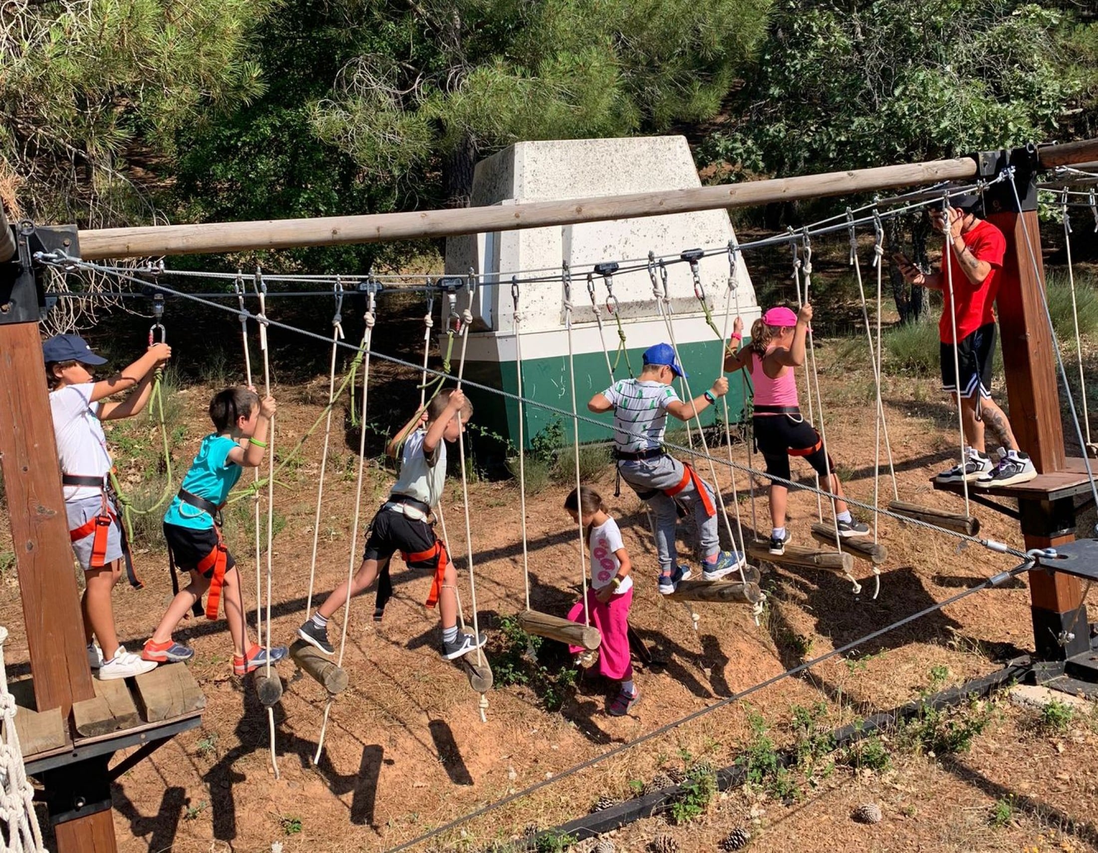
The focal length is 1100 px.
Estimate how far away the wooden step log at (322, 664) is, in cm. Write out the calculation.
Opposite edges: (293, 642), (345, 689)
True span ~ 29.9 cm
Span in pixels = sqrt((345 - 293)**2 + (689 - 642)**2) = 70 px
Distance from the camera = focal length * true span / span in pixels = 1100 * 29.9 / 70 = 469.9 cm
